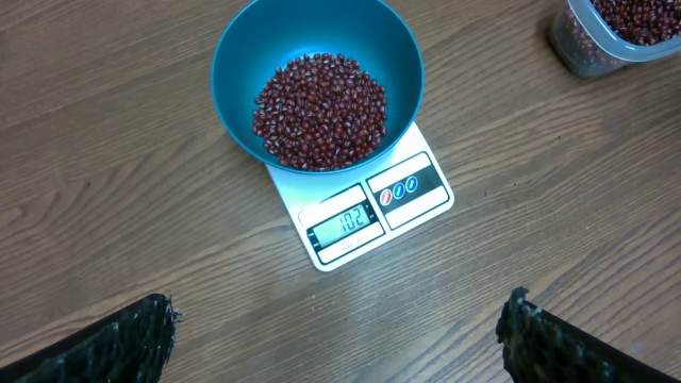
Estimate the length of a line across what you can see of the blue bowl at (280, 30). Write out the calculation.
Actual size ~ 16.6 cm
Edge pixels: (212, 87), (422, 87)
Apparent size = 422 - 212 = 210 px
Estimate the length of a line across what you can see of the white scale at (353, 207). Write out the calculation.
Actual size ~ 15.1 cm
Edge pixels: (294, 220), (431, 152)
Apparent size = sqrt((431 - 294)**2 + (220 - 152)**2) = 153 px
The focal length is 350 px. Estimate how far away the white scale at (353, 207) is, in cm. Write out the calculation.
Distance = focal length * actual size / apparent size = 350 * 15.1 / 153 = 34.5 cm
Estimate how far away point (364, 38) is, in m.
0.325
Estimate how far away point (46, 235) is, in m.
0.341
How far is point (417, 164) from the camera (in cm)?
34.3
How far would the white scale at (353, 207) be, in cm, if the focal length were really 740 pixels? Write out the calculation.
Distance = focal length * actual size / apparent size = 740 * 15.1 / 153 = 73.0 cm
